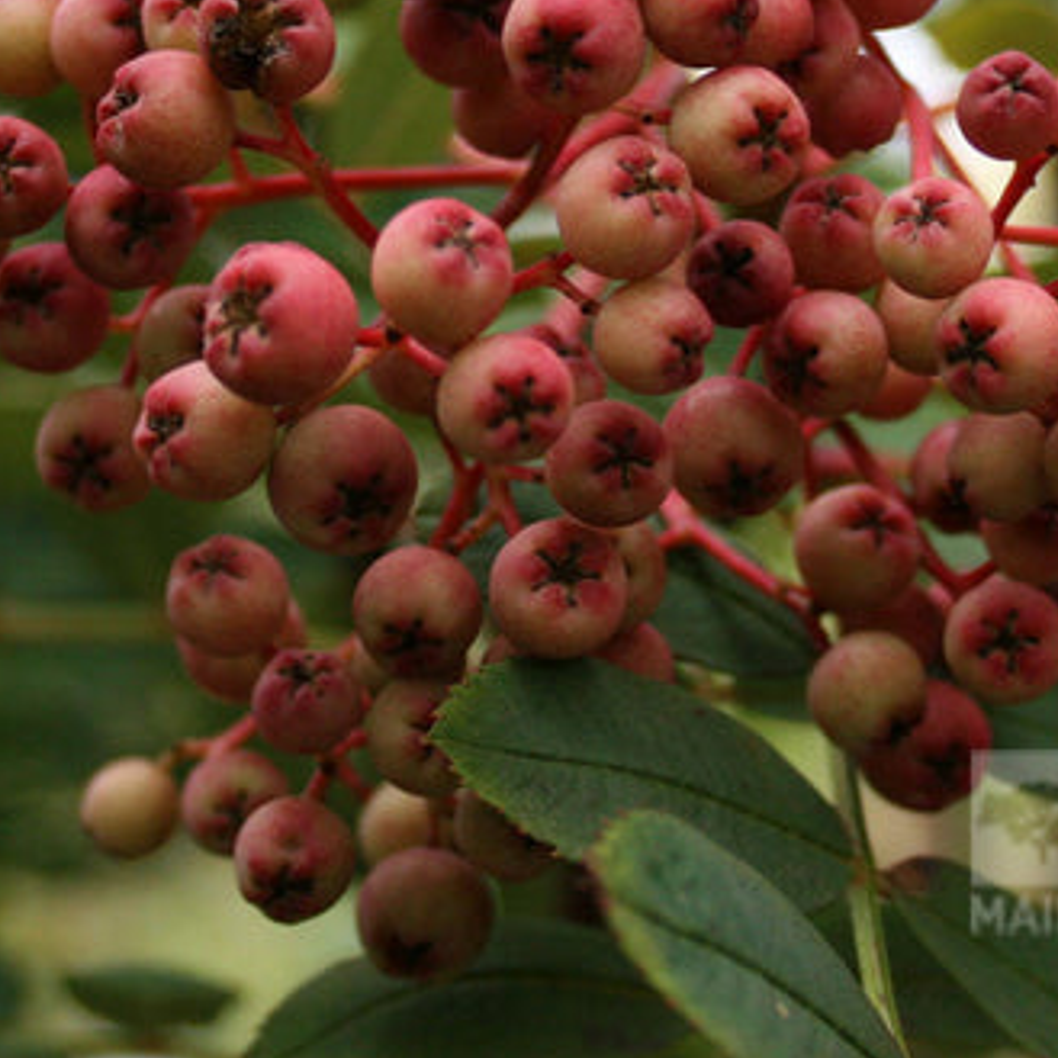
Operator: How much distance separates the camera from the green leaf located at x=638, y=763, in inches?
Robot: 7.1in
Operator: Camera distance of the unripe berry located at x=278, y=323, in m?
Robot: 0.175m
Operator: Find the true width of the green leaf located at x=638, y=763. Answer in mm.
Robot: 12mm
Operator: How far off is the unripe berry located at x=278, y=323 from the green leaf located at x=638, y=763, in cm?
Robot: 3.5cm
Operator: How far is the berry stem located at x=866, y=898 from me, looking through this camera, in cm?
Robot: 19.4cm
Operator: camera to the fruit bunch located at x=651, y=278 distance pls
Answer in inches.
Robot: 7.3in
